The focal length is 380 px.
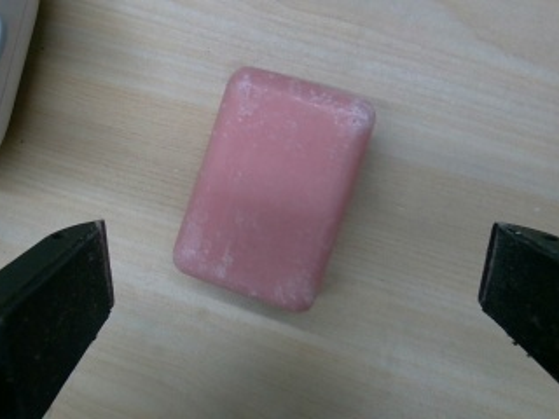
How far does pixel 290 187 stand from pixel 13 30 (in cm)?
11.1

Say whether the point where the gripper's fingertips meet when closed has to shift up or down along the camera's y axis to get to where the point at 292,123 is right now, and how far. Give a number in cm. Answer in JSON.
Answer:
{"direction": "up", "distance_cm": 3.5}

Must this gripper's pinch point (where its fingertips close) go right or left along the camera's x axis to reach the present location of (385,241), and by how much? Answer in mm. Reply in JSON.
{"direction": "right", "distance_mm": 39}

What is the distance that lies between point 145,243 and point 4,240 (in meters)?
0.069

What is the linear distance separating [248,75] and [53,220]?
0.110 meters

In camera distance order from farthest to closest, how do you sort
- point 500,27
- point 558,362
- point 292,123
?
1. point 500,27
2. point 292,123
3. point 558,362

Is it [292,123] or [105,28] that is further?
[105,28]

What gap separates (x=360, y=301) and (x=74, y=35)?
169 millimetres

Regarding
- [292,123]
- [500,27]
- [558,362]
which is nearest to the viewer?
[558,362]

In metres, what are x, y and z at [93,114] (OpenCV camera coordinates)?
(-0.082, -0.042, 0.164)

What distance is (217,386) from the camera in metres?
0.158

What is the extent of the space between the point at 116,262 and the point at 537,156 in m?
0.175

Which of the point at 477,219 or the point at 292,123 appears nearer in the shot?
the point at 292,123

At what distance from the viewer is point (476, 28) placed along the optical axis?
0.151 metres

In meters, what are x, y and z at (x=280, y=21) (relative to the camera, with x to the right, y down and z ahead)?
(0.000, -0.078, 0.157)

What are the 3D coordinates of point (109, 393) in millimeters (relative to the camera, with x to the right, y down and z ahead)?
(-75, 81, 162)

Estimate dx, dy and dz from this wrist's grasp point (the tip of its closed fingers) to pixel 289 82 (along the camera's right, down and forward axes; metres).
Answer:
(0.000, -0.049, 0.016)

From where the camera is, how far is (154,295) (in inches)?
6.33

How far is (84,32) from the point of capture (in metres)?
0.164

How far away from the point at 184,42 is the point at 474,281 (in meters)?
0.153

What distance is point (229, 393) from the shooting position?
158 millimetres

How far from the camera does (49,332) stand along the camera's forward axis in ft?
0.214

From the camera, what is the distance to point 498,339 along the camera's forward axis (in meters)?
0.149

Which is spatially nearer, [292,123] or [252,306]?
[292,123]

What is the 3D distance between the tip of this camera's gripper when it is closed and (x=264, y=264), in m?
0.020

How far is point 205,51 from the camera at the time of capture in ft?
0.524

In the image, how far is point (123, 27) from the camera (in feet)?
0.534
